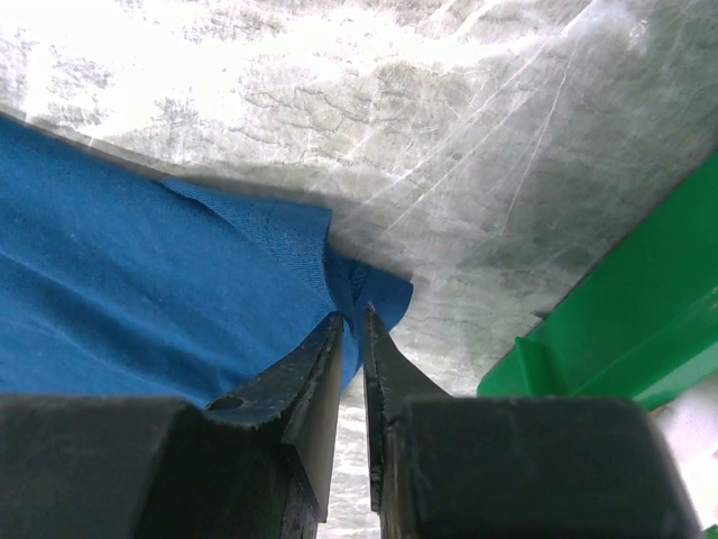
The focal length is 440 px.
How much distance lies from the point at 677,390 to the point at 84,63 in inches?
7.52

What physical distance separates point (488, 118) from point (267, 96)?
6.8 centimetres

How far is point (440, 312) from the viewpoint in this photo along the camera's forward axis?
0.615 feet

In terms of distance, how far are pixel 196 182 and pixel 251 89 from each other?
41 mm

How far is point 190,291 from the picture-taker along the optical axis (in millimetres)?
179

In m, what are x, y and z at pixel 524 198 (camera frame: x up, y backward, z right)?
(0.024, -0.150, 0.053)

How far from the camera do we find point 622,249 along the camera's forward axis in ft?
0.509

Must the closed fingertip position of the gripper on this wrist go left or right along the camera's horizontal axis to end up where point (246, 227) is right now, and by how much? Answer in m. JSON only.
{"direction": "left", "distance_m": 0.037}

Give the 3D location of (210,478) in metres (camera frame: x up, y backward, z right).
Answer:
(-0.023, -0.047, -0.017)

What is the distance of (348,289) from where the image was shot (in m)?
0.170

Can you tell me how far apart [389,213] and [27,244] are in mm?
135

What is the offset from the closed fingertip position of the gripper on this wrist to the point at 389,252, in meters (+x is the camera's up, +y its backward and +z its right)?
(0.024, -0.020, 0.014)

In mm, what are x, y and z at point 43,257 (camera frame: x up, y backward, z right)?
(4, -165, -123)

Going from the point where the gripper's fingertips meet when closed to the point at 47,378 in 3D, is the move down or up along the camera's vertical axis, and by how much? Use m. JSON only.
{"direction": "down", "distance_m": 0.041}

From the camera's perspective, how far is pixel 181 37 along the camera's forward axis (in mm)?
126

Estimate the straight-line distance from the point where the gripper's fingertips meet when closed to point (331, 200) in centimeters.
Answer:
4.3

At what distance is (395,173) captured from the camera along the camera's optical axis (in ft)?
0.486

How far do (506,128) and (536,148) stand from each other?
12 mm

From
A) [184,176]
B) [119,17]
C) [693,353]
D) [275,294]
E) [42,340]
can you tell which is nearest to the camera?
[693,353]

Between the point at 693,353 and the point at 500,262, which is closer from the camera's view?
the point at 693,353

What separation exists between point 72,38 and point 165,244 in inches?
2.72

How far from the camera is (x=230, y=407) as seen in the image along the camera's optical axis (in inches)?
2.85

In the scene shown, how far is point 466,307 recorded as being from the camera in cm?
18.4

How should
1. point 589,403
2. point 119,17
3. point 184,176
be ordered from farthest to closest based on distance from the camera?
point 184,176, point 119,17, point 589,403

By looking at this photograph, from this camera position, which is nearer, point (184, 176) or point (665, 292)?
point (665, 292)

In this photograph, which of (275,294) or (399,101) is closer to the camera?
(399,101)

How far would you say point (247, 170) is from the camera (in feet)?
0.496
